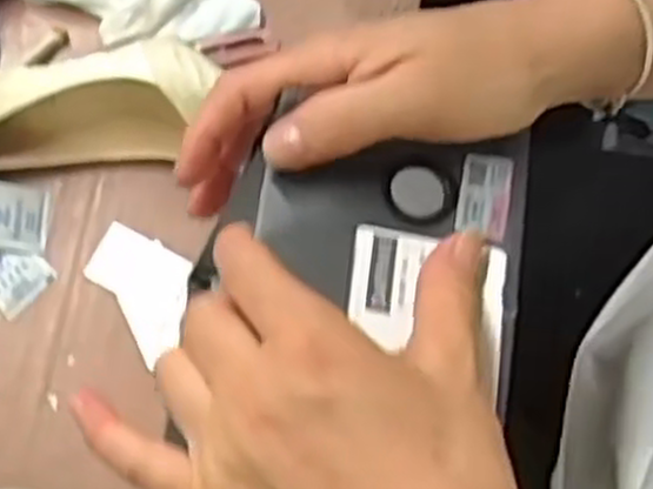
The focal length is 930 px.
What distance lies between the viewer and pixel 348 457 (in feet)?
0.867

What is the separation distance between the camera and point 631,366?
44.8 cm

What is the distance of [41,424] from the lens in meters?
0.578

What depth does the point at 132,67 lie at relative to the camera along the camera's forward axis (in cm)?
57.3

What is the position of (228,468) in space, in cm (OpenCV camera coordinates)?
(-3.0, 6.5, 27.5)

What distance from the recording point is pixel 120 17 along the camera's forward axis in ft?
2.074

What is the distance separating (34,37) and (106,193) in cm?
13.0

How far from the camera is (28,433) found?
0.575 meters

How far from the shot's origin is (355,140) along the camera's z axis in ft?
1.076

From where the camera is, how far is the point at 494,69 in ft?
1.089

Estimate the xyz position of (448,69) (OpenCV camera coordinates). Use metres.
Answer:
(0.038, -0.060, 0.325)

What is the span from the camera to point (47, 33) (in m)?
0.639

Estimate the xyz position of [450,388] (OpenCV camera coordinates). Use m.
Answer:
(0.033, 0.041, 0.287)
